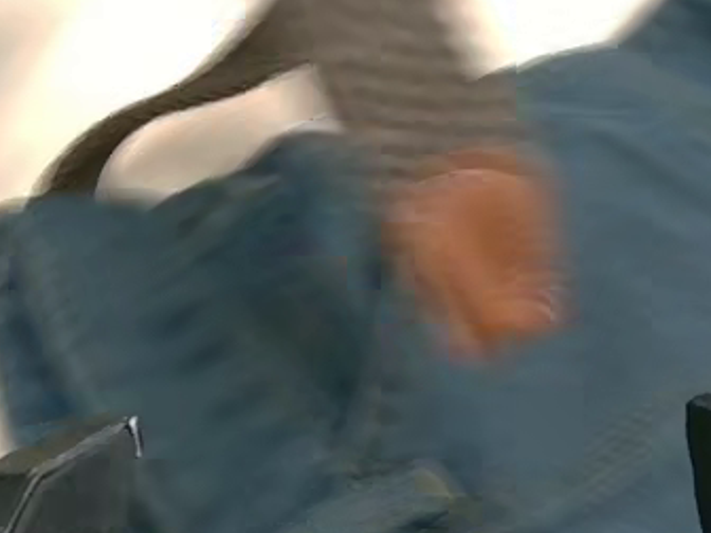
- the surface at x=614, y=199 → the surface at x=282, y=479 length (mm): 149
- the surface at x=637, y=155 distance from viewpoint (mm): 285
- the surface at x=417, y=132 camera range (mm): 169
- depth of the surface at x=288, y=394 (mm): 204
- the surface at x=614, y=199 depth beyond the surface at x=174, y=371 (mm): 60
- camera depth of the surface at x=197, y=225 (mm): 242
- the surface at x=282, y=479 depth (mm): 187
